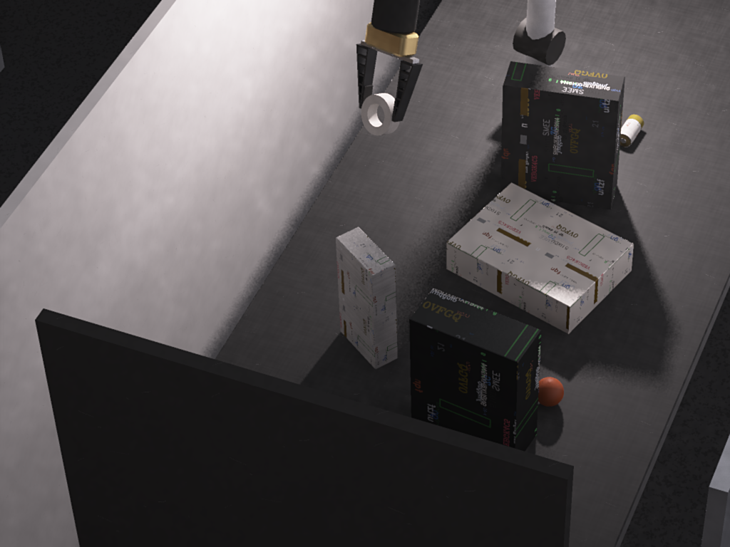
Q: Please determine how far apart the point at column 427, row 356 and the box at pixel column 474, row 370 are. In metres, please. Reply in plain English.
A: My estimate is 0.07 m.
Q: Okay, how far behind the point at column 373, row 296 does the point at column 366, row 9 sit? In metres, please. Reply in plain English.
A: I'd say 1.08 m.
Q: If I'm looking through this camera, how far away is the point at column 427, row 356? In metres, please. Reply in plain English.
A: Somewhere near 2.80 m.
